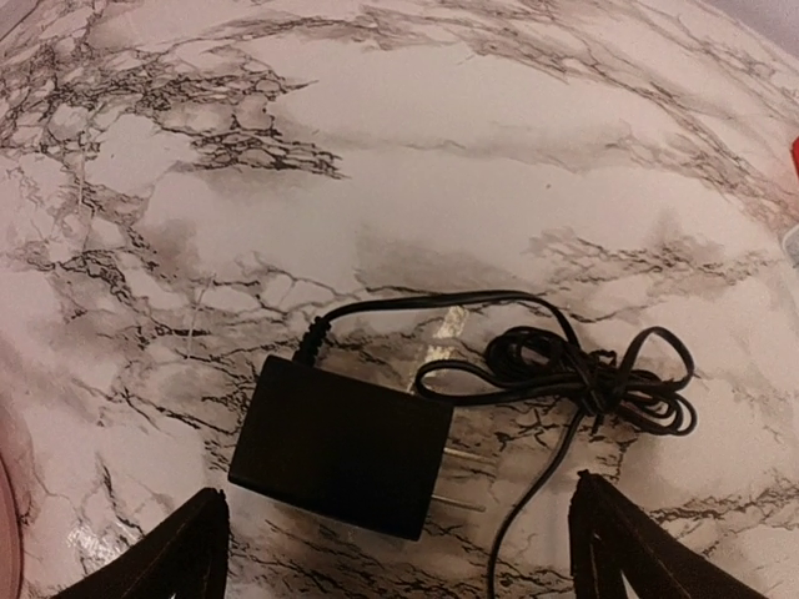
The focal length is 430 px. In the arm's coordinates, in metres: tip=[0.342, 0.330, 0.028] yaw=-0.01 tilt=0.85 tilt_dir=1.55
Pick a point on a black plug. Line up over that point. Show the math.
Black plug: pixel (347, 449)
Spot straight below the gripper: (393, 514)
Error right in the picture ≈ -0.011 m
Error up in the picture ≈ 0.016 m
Picture right, in the arm's axes = (cos(yaw), sin(yaw)) = (cos(-0.01), sin(-0.01)) = (1.000, -0.010)
Picture up, in the arm's axes = (-sin(yaw), cos(yaw)) = (0.010, 1.000)
Move = error right × picture right + error up × picture up = -0.011 × (1.000, -0.010) + 0.016 × (0.010, 1.000) = (-0.011, 0.016) m
New position = tip + move = (0.342, 0.330) + (-0.011, 0.016) = (0.331, 0.346) m
Length of the move = √((-0.011)² + 0.016²) = 0.019 m
Lined up to begin with (within 0.02 m)? 0.019 < 0.02, so yes
